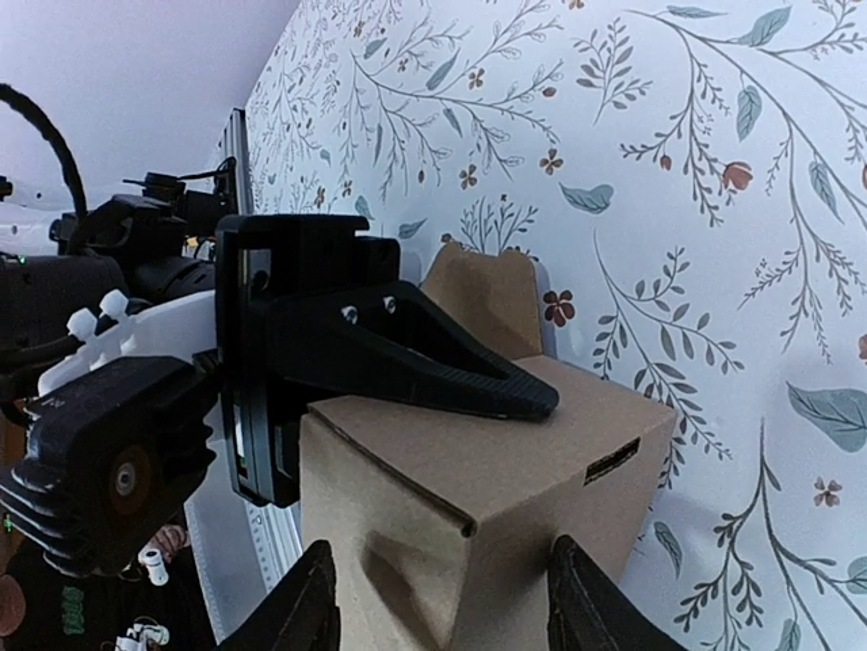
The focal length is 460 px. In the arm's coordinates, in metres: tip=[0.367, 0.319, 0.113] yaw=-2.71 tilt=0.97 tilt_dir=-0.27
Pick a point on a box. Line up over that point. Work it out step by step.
Box: at (440, 509)
Spot straight below the gripper: (441, 561)
Error right in the image: about 0.009 m
Error up in the image: about 0.016 m
Image right, in the arm's axes = (cos(yaw), sin(yaw)) = (cos(-2.71), sin(-2.71)) = (-0.908, -0.418)
Image up, in the arm's axes = (-sin(yaw), cos(yaw)) = (0.418, -0.908)
Move = error right * image right + error up * image up = 0.009 * (-0.908, -0.418) + 0.016 * (0.418, -0.908) = (-0.001, -0.018) m
Goal = tip + move = (0.367, 0.319) + (-0.001, -0.018) = (0.366, 0.301) m
Distance to move = sqrt((-0.001)^2 + (-0.018)^2) = 0.018 m
Lined up already (within 0.02 m)? 0.018 < 0.02, so yes
